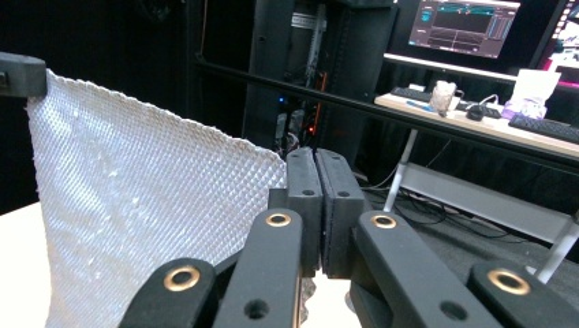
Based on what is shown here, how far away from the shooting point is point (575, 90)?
3.721 feet

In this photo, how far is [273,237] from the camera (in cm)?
6.5

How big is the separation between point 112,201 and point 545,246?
7.139ft

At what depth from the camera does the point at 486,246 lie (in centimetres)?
161.4

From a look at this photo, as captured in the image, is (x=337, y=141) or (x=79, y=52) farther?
(x=337, y=141)

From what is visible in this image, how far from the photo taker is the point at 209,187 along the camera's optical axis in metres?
0.16

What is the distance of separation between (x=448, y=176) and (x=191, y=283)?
5.349 ft

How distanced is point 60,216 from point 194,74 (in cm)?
128.1

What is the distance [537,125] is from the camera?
40.63 inches

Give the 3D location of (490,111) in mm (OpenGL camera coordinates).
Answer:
(795, 206, -1161)

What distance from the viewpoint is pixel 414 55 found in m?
1.37

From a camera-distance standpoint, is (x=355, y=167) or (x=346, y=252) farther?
(x=355, y=167)

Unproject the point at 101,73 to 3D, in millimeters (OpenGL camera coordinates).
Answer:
(-709, 343, -1116)

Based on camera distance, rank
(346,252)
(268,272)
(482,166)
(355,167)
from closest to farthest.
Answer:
(268,272)
(346,252)
(482,166)
(355,167)

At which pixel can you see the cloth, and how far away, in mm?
[137,198], 185 mm

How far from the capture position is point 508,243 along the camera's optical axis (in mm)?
1663

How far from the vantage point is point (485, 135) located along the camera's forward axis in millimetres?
862
